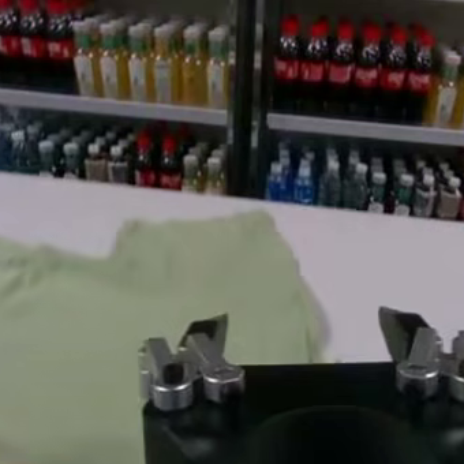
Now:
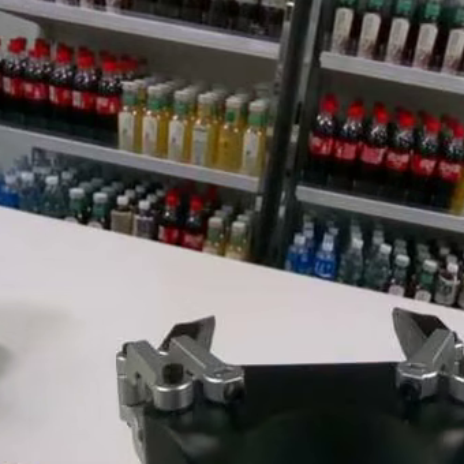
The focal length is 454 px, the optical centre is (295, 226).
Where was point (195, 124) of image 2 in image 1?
[156, 61]
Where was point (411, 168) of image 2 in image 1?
[380, 83]
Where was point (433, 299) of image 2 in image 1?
[411, 212]
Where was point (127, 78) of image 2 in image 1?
[77, 18]
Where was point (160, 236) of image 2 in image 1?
[137, 180]
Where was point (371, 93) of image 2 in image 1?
[334, 8]
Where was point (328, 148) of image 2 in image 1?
[294, 71]
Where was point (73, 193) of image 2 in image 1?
[42, 146]
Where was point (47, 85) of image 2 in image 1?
out of view
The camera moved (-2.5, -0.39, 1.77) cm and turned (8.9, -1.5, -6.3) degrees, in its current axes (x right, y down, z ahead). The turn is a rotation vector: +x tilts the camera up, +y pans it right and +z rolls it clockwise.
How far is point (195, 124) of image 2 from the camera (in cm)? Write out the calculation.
Match in image 1: (156, 61)
Lens distortion: small
Without the rotation = (156, 61) rotated by (-8.9, 1.5, 6.3) degrees = (189, 125)
Parallax in x = 189 - 195 = -6 px, too small to triangulate
Estimated depth: about 126.6 cm
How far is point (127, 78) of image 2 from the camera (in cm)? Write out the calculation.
Match in image 1: (77, 18)
Lens distortion: small
Without the rotation = (77, 18) rotated by (-8.9, 1.5, 6.3) degrees = (122, 80)
Parallax in x = 122 - 127 = -5 px, too small to triangulate
Estimated depth: about 130.2 cm
